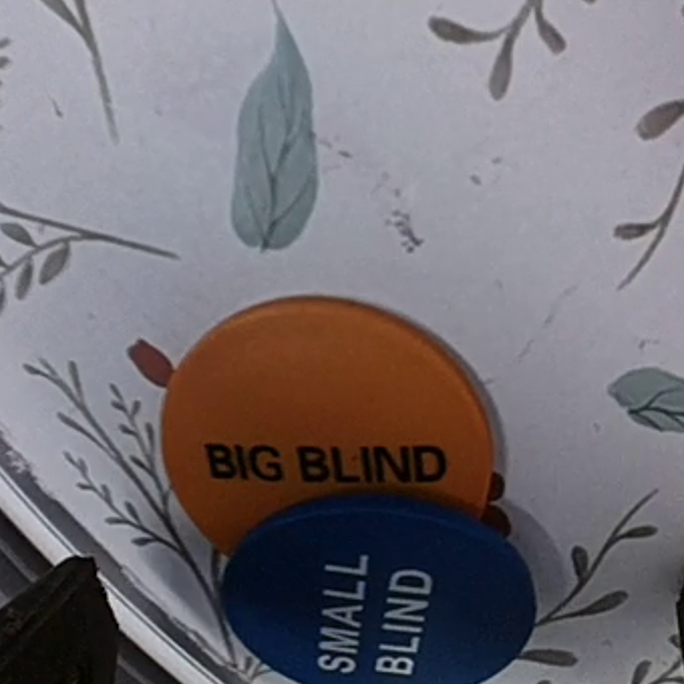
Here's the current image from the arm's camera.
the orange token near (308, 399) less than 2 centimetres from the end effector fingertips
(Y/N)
N
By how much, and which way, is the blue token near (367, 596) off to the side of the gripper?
Around 0.5 centimetres to the left.
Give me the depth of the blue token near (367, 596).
Estimated at 9.3 centimetres.
